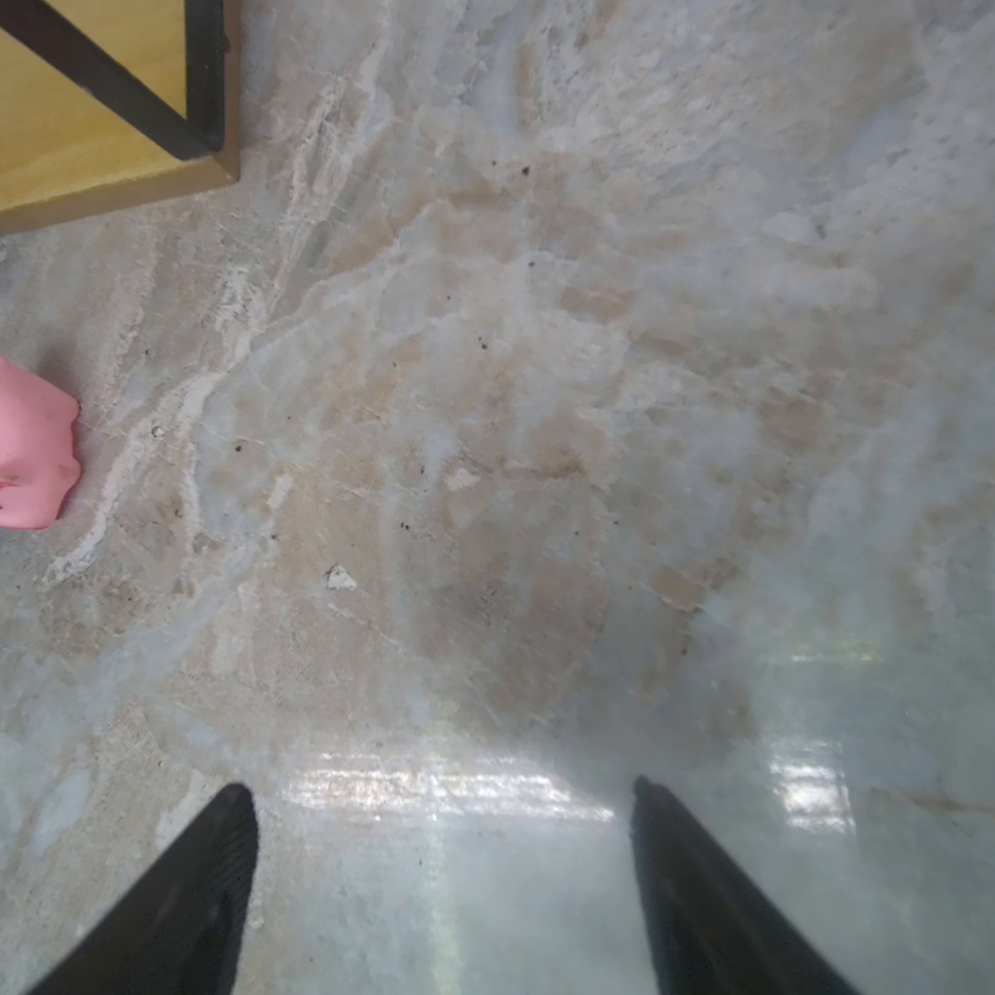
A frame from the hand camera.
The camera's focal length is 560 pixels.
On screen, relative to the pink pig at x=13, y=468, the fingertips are lower.
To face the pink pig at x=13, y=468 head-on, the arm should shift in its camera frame up.
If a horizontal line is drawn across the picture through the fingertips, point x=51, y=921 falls below it.
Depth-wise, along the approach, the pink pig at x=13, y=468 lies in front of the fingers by 89 millimetres.
